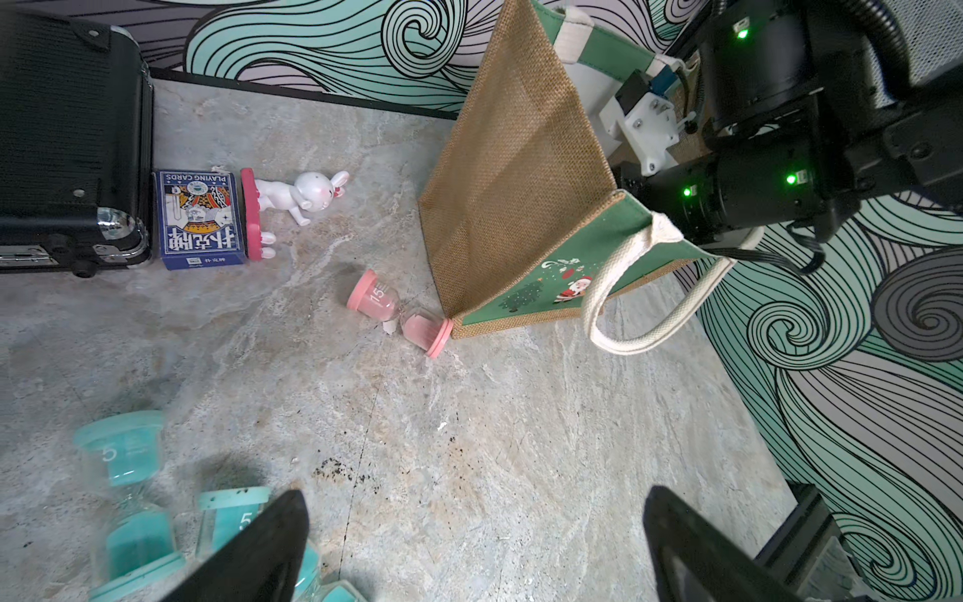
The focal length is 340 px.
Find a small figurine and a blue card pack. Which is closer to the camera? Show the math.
Small figurine: at (309, 195), depth: about 34.5 cm
Blue card pack: at (198, 207), depth: about 30.8 cm
Depths: 30.8 < 34.5
Closer: blue card pack
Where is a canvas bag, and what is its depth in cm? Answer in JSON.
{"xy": [533, 229], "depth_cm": 26.5}
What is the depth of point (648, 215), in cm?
22.1
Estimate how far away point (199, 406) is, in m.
0.269
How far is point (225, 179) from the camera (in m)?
0.329
